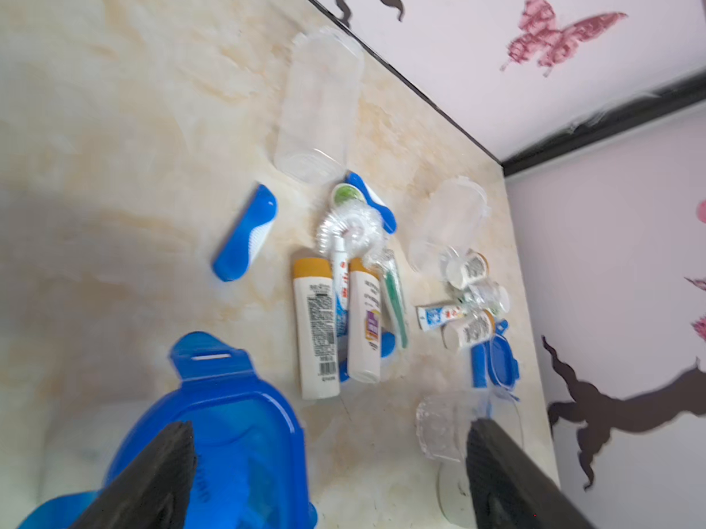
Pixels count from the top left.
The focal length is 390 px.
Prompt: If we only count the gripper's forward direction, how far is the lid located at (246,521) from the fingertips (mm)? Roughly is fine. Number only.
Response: 21

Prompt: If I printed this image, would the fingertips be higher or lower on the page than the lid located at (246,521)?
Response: higher

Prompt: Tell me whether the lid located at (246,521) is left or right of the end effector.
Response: left

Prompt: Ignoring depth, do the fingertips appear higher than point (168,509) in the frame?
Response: yes

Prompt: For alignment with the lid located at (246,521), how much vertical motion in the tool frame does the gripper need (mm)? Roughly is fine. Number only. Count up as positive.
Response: -71

